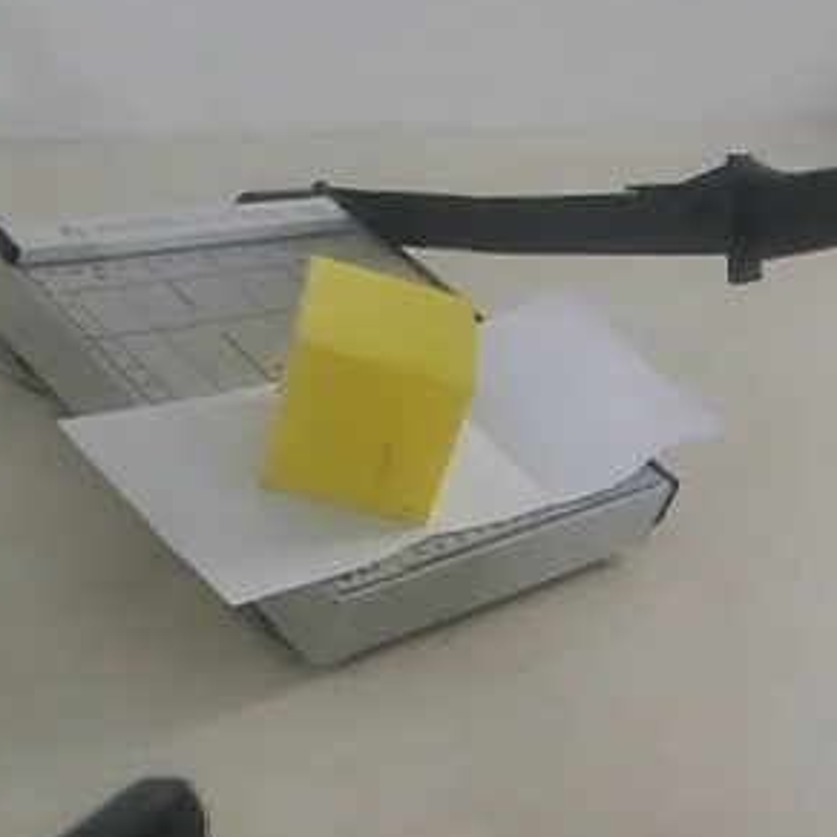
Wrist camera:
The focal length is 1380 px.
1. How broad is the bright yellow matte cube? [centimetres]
5.9 centimeters
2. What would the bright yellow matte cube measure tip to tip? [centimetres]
8.3 centimeters
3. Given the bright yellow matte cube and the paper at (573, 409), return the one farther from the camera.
The paper
